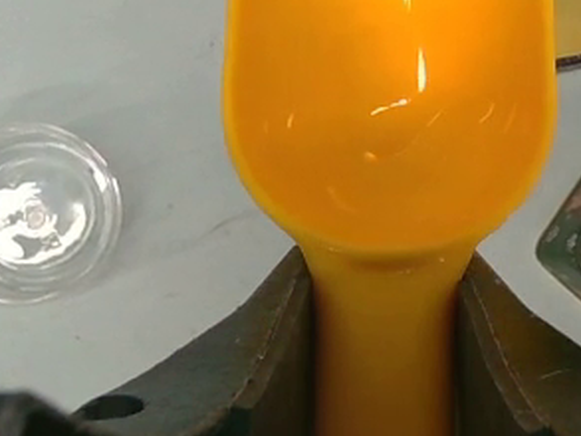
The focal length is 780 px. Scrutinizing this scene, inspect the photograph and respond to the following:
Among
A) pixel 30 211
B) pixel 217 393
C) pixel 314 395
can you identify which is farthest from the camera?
pixel 30 211

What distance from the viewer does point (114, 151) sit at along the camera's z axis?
42.8cm

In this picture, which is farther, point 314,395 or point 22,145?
point 22,145

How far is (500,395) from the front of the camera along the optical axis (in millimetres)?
78

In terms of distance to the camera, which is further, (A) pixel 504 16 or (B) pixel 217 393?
(A) pixel 504 16

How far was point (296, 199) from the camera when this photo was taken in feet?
0.415

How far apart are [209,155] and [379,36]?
1.027 ft

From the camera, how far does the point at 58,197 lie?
420 mm

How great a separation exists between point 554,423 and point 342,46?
0.080 metres

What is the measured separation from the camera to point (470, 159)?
4.86 inches

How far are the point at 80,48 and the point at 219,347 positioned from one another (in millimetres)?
361

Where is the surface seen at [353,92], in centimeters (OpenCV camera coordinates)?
(1.1, -2.1, 12.9)

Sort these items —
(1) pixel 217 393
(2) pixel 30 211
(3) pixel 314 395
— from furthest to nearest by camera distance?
(2) pixel 30 211
(3) pixel 314 395
(1) pixel 217 393

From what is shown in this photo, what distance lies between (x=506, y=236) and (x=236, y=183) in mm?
167

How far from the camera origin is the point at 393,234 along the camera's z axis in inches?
4.77

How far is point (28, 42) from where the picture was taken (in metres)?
0.422

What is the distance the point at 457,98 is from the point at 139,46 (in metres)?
0.333

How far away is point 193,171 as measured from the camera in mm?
434

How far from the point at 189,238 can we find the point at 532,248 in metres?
0.207

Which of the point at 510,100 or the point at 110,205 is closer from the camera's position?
the point at 510,100

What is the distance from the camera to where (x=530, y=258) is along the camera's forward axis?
468 mm

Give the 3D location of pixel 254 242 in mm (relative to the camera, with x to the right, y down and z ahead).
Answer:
(-19, 13, 439)

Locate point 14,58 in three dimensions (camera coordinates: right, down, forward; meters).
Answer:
(-0.143, -0.084, 0.420)
